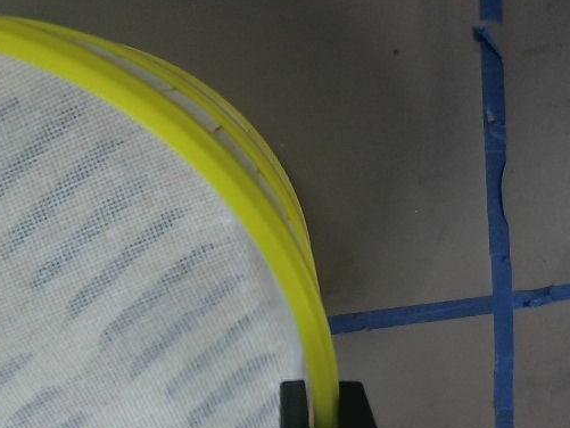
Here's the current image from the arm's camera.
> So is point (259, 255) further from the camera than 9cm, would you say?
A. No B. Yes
B
